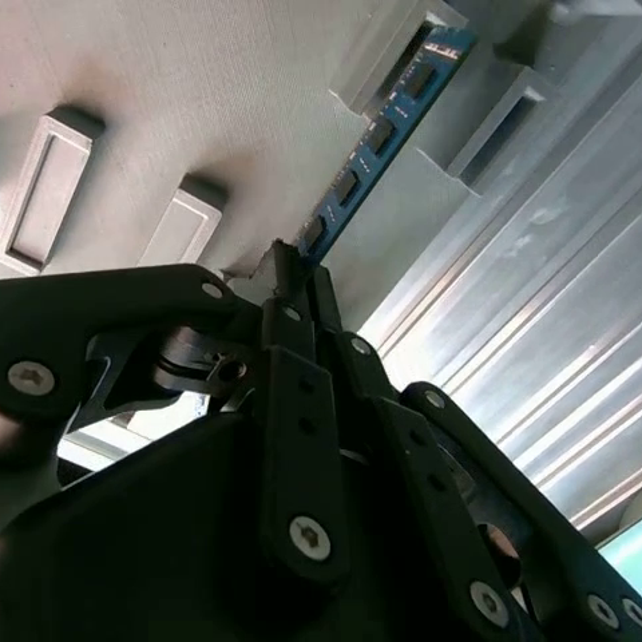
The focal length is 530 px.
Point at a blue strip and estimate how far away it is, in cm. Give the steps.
Location: (444, 50)
Edge pixels: (301, 253), (458, 30)
Apparent size = sqrt((458 - 301)**2 + (253 - 30)**2) = 273 px
Physical size ~ 7.2 cm
Depth = focal length * physical size / apparent size = 530 * 7.2 / 273 = 14.0 cm
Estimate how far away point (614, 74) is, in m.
0.170
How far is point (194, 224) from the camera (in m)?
0.184
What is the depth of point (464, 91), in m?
0.168
